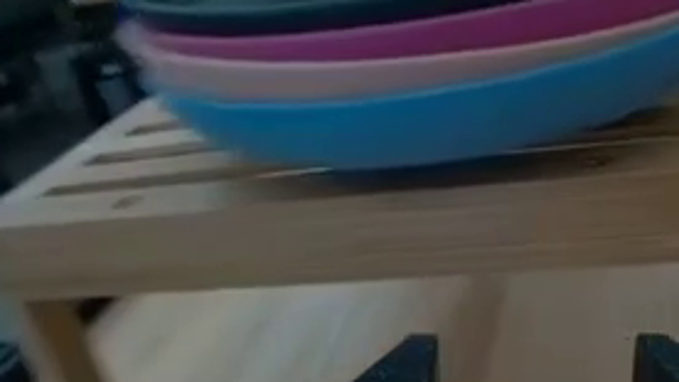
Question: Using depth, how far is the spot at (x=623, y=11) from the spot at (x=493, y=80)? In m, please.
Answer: 0.032 m.

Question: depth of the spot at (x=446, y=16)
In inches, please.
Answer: 6.7 in.

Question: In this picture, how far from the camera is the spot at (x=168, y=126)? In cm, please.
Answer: 31.9 cm.

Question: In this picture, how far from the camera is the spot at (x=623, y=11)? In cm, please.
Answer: 17.0 cm.

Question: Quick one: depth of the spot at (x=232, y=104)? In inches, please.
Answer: 8.2 in.

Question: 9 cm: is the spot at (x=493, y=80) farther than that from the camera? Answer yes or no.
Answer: Yes.

